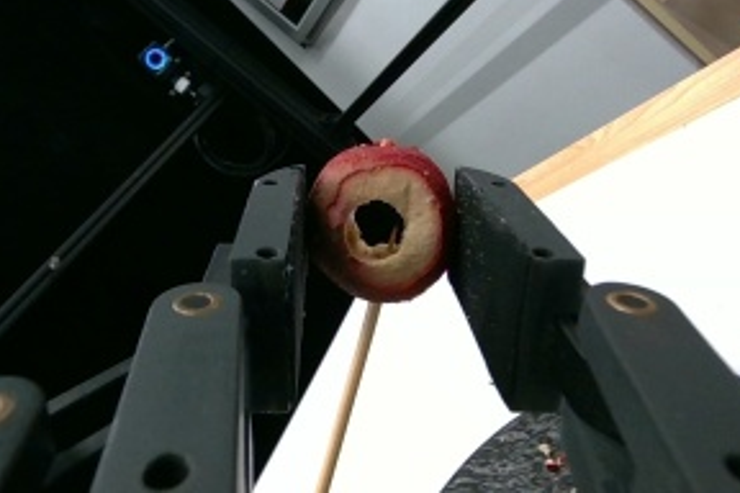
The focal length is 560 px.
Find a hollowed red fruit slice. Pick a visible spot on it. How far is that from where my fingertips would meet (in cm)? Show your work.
Where the fingertips would meet: at (379, 227), depth: about 11.2 cm
Hollowed red fruit slice: at (396, 263), depth: about 10.7 cm
Forward = object depth - fingertip depth = 10.7 - 11.2 = -0.5 cm
Right of the fingertips: about 0.3 cm
Down from the fingertips: about 0.7 cm
Total distance = sqrt(forward^2 + right^2 + down^2) = sqrt((-0.5)^2 + 0.3^2 + 0.7^2) = 0.9 cm
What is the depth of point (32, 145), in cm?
132.1
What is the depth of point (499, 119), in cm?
169.1
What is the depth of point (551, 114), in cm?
161.3
